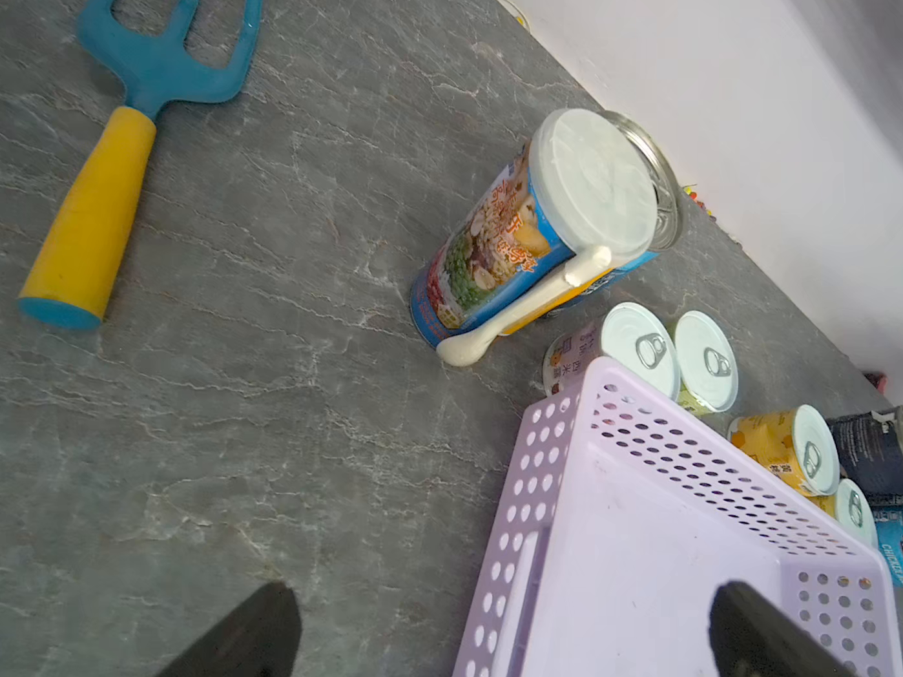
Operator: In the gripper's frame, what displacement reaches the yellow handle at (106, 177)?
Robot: 17.5 cm left; 6.8 cm up; 14.6 cm forward.
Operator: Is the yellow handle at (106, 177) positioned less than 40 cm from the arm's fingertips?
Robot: Yep.
